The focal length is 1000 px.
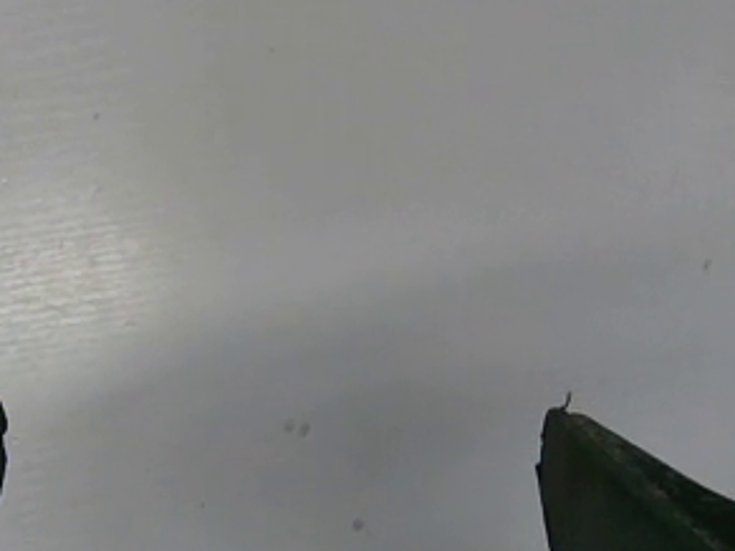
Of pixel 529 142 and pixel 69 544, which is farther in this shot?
pixel 529 142

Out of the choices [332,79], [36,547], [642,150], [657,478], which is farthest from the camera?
[642,150]

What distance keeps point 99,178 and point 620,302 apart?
0.191 metres

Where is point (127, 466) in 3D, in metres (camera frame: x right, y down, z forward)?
(-0.081, 0.064, 0.329)

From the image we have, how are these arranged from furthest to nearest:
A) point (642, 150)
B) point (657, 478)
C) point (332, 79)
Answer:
point (642, 150), point (332, 79), point (657, 478)

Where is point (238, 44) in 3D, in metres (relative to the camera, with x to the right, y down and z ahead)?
(-0.045, -0.079, 0.343)

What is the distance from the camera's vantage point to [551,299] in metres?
0.364

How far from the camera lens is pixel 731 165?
15.01 inches

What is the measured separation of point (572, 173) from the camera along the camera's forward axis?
36.7 cm

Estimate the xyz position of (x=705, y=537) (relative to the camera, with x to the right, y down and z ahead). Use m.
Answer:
(0.032, 0.025, 0.094)

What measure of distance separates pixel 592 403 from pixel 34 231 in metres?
0.206

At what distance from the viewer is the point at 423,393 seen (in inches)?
13.85

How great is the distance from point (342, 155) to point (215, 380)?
8.9cm

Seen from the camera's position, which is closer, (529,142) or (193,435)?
(193,435)

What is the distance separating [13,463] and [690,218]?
0.257m

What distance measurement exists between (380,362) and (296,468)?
0.154 feet

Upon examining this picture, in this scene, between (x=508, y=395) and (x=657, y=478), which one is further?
(x=508, y=395)

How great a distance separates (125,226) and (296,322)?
0.220 feet

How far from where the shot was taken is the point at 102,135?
331 mm

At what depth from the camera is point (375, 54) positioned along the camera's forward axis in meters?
0.353

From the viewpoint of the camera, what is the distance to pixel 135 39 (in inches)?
13.20

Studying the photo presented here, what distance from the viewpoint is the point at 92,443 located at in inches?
12.84

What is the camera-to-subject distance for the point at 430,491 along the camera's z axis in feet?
1.152
